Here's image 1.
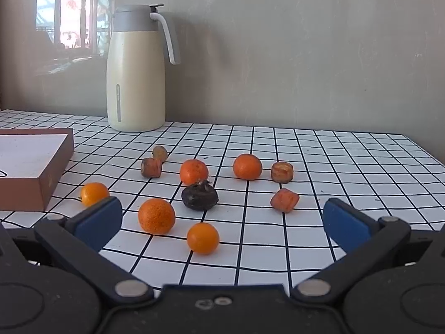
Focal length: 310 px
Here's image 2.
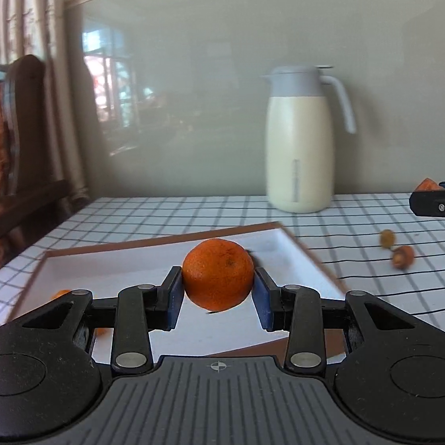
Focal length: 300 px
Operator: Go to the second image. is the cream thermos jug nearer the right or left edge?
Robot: right
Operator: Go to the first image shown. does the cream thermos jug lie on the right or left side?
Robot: left
